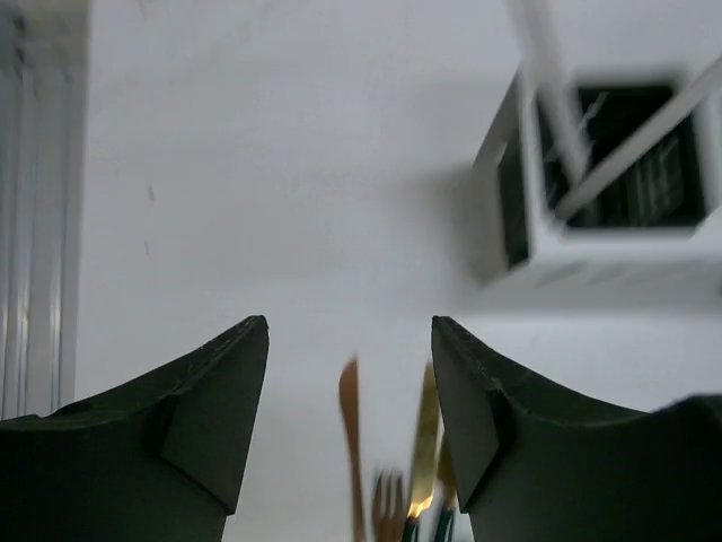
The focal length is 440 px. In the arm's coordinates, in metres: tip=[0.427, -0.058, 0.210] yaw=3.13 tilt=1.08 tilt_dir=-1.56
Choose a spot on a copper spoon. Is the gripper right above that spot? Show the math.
Copper spoon: at (350, 375)
Spot straight below the gripper: (371, 347)
Offset right in the image ≈ -0.018 m
Offset up in the image ≈ -0.021 m
Image right, in the arm's axes = (cos(yaw), sin(yaw)) = (cos(3.13), sin(3.13)) = (-1.000, 0.012)
Image up, in the arm's axes = (-sin(yaw), cos(yaw)) = (-0.012, -1.000)
Move = offset right * image right + offset up * image up = -0.018 * (-1.000, 0.012) + (-0.021) * (-0.012, -1.000) = (0.018, 0.021) m
Target = tip + move = (0.427, -0.058) + (0.018, 0.021) = (0.445, -0.037) m
Length of the move = sqrt(0.018^2 + 0.021^2) = 0.028 m
Lined up (within 0.02 m)? 0.028 >= 0.02, so no
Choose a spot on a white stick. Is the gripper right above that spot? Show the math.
White stick: at (680, 106)
Spot straight below the gripper: (371, 347)
Offset right in the image ≈ 0.163 m
Offset up in the image ≈ 0.112 m
Image right, in the arm's axes = (cos(yaw), sin(yaw)) = (cos(3.13), sin(3.13)) = (-1.000, 0.012)
Image up, in the arm's axes = (-sin(yaw), cos(yaw)) = (-0.012, -1.000)
Move = offset right * image right + offset up * image up = 0.163 * (-1.000, 0.012) + 0.112 * (-0.012, -1.000) = (-0.164, -0.110) m
Target = tip + move = (0.427, -0.058) + (-0.164, -0.110) = (0.263, -0.168) m
Length of the move = sqrt((-0.164)^2 + (-0.110)^2) = 0.197 m
Lined up (within 0.02 m)? 0.197 >= 0.02, so no
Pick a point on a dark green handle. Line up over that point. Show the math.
Dark green handle: at (445, 524)
Spot straight below the gripper: (371, 347)
Offset right in the image ≈ 0.051 m
Offset up in the image ≈ -0.128 m
Image right, in the arm's axes = (cos(yaw), sin(yaw)) = (cos(3.13), sin(3.13)) = (-1.000, 0.012)
Image up, in the arm's axes = (-sin(yaw), cos(yaw)) = (-0.012, -1.000)
Move = offset right * image right + offset up * image up = 0.051 * (-1.000, 0.012) + (-0.128) * (-0.012, -1.000) = (-0.049, 0.129) m
Target = tip + move = (0.427, -0.058) + (-0.049, 0.129) = (0.378, 0.071) m
Length of the move = sqrt((-0.049)^2 + 0.129^2) = 0.138 m
Lined up to begin with (within 0.02 m)? 0.138 >= 0.02, so no
